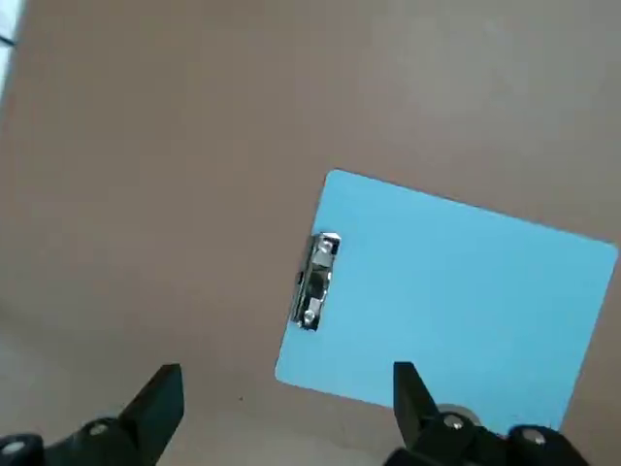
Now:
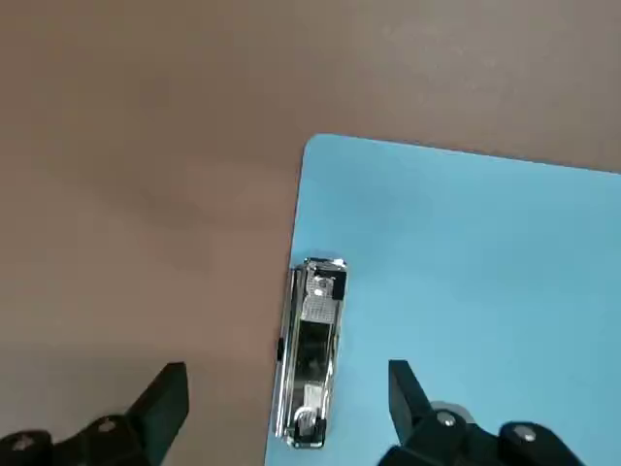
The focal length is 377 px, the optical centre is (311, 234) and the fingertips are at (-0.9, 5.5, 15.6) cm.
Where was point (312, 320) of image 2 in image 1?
[319, 264]
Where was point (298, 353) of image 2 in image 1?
[309, 280]
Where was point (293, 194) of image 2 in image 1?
[317, 194]
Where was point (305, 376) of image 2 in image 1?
[311, 293]
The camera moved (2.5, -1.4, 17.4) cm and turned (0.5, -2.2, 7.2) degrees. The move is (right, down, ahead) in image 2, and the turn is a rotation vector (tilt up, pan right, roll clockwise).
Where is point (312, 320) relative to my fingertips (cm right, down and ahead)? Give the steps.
Match in image 1: (319, 264)
Lens distortion: small
Corrected for the turn = (319, 264) rotated by (-0.5, 2.2, -7.2) degrees = (337, 265)
Disparity in y = 265 - 320 = -55 px
Pixels from centre = 265 - 234 = 31 px
Depth = (focal length · move down - pixels from centre · move ahead) / disparity = (377 · (-1.4) - 31 · 17.4) / (-55) = (-527.8 - 539.4) / (-55) = -1067.2 / (-55) = 19.4 cm
Right of the camera = (x - centre x) · depth / focal length = (312 - 311) · 19.4 / 377 = 0.1 cm
Down from the camera = (y - centre y) · depth / focal length = (320 - 234) · 19.4 / 377 = 4.4 cm
Offset = (right, down, depth) - fingertips = (0.1, 4.4, 19.4) - (-0.9, 5.5, 15.6) = (1.0, -1.1, 3.8) cm
Is that point where the fingertips would close? no
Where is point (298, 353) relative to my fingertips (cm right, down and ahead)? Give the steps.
Match in image 1: (309, 280)
Lens distortion: small
Corrected for the turn = (309, 280) rotated by (-0.5, 2.2, -7.2) degrees = (329, 282)
Disparity in y = 282 - 353 = -71 px
Pixels from centre = 282 - 234 = 48 px
Depth = (focal length · move down - pixels from centre · move ahead) / disparity = (377 · (-1.4) - 48 · 17.4) / (-71) = (-527.8 - 835.2) / (-71) = -1363 / (-71) = 19.2 cm
Right of the camera = (x - centre x) · depth / focal length = (298 - 311) · 19.2 / 377 = -0.7 cm
Down from the camera = (y - centre y) · depth / focal length = (353 - 234) · 19.2 / 377 = 6.1 cm
Offset = (right, down, depth) - fingertips = (-0.7, 6.1, 19.2) - (-0.9, 5.5, 15.6) = (0.2, 0.6, 3.6) cm
Is that point where the fingertips would close? no
